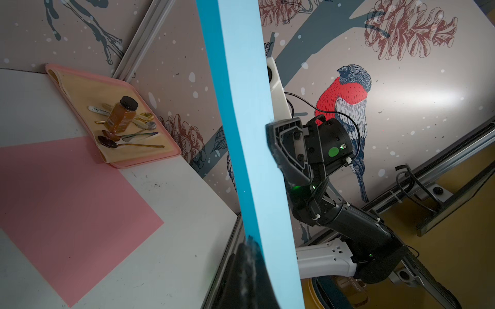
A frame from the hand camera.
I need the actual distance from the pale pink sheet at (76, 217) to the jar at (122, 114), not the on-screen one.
10.6 inches
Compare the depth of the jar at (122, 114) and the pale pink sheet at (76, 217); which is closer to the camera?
The pale pink sheet
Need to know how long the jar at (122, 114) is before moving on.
4.4 inches
